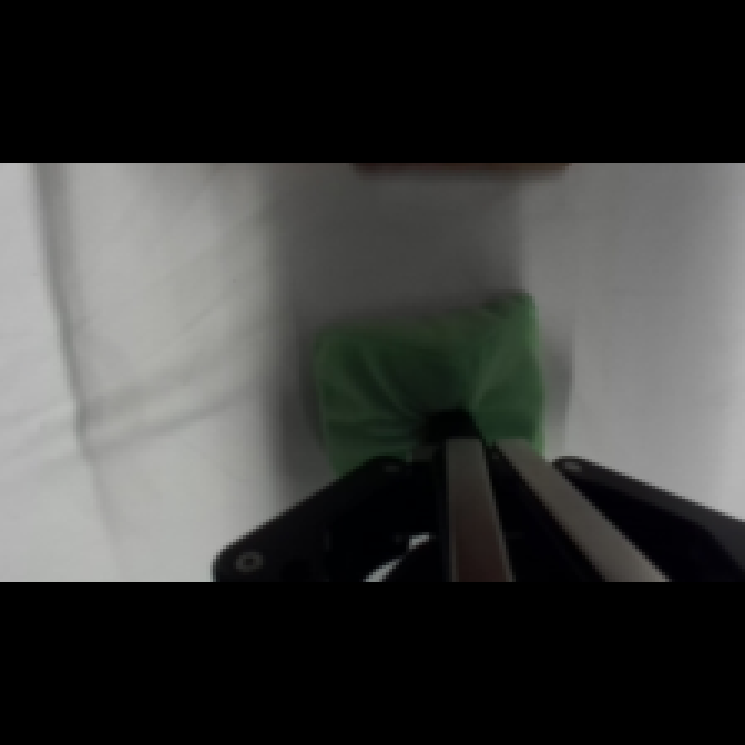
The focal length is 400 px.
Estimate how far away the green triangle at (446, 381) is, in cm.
17.1
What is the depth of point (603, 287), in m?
0.179
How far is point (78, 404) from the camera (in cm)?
17.5
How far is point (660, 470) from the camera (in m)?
0.205
